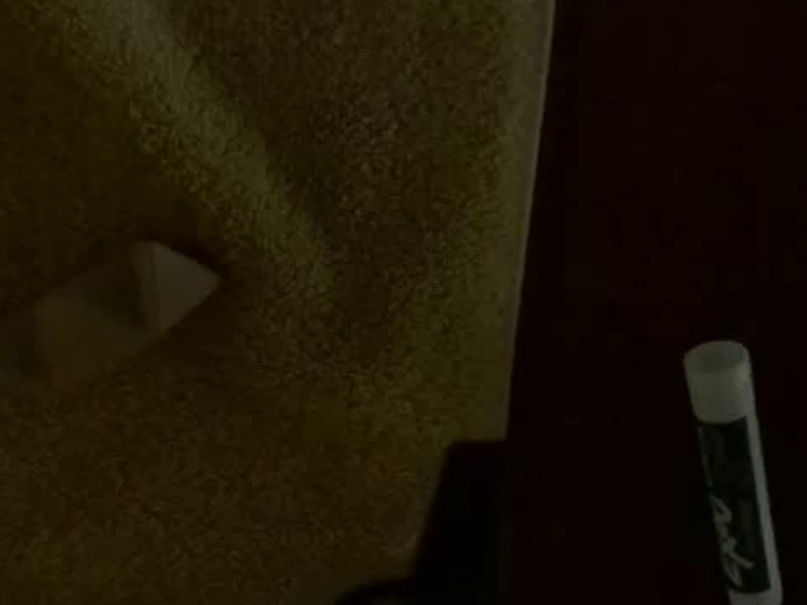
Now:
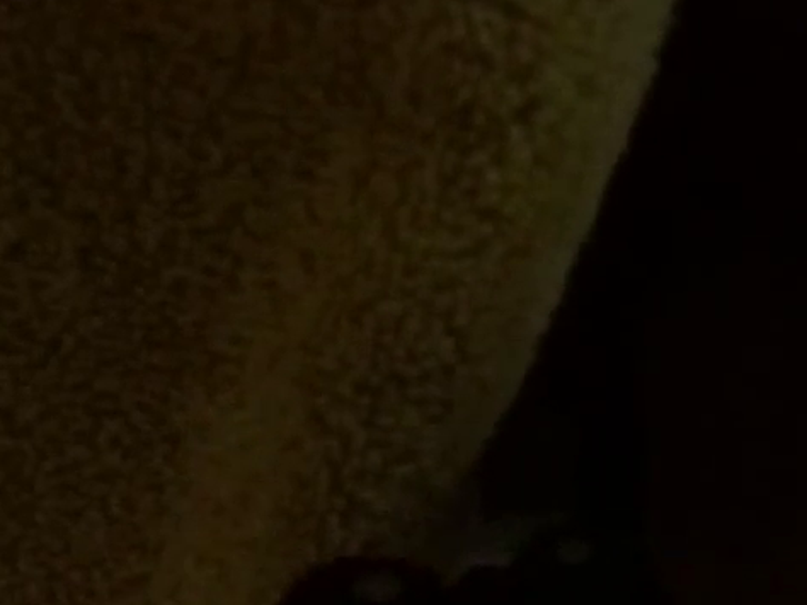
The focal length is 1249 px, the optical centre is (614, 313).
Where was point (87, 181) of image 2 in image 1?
[227, 461]
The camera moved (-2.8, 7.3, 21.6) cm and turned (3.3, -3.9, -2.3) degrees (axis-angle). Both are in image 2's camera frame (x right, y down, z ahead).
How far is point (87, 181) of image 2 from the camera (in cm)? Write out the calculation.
In image 1: (227, 461)
Lens distortion: small
Corrected for the turn = (227, 461) rotated by (-3.3, 3.9, 2.3) degrees = (309, 517)
Disparity in y = 517 - 181 = 336 px
Pixels from centre = 517 - 313 = 204 px
Depth = (focal length · move down - pixels from centre · move ahead) / disparity = (1249 · 7.3 - 204 · 21.6) / 336 = (9117.7 - 4406.4) / 336 = 4711.3 / 336 = 14.0 cm
